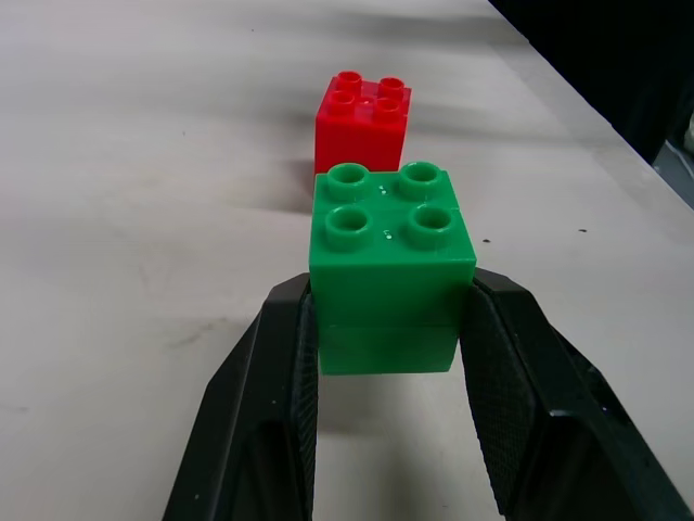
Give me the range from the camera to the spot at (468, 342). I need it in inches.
3.6
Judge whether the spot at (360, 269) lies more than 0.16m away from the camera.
no
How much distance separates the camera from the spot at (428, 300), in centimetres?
9.0
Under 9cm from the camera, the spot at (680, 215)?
no
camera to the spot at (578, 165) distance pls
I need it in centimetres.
20.4
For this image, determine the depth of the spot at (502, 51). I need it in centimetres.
29.2
